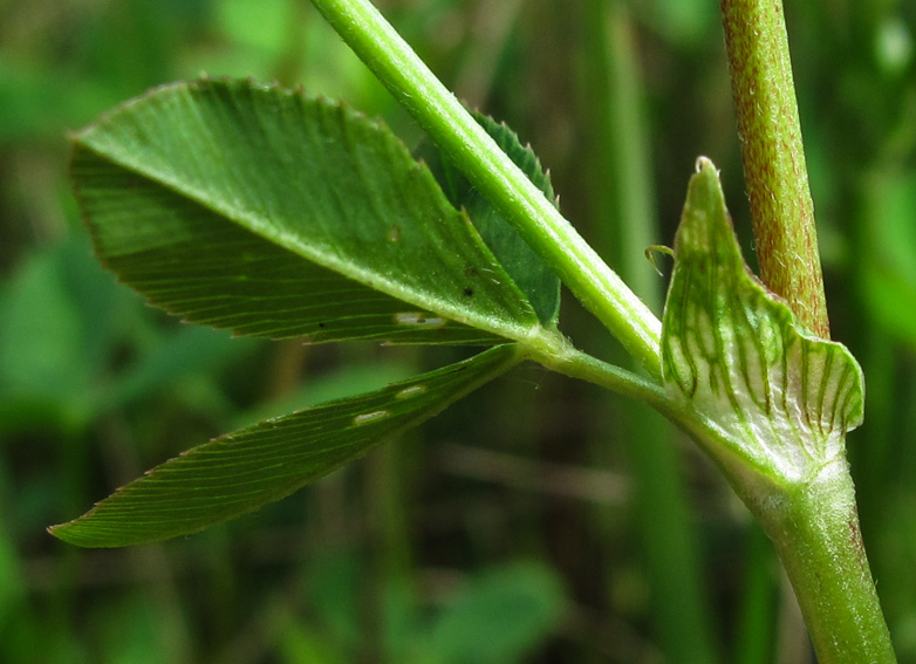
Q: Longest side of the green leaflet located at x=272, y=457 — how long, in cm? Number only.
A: 1.8
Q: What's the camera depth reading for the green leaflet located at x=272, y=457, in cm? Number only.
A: 6.0
